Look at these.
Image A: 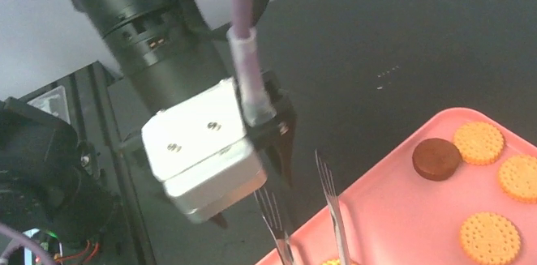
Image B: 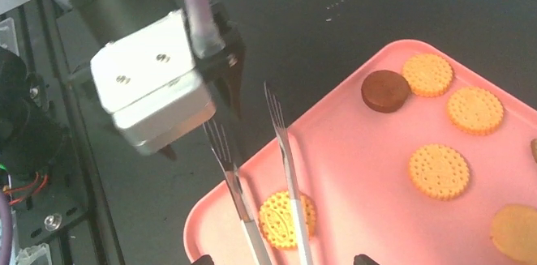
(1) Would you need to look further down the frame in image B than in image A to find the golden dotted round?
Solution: no
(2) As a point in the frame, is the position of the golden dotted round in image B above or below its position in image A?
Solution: above
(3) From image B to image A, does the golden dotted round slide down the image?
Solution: yes
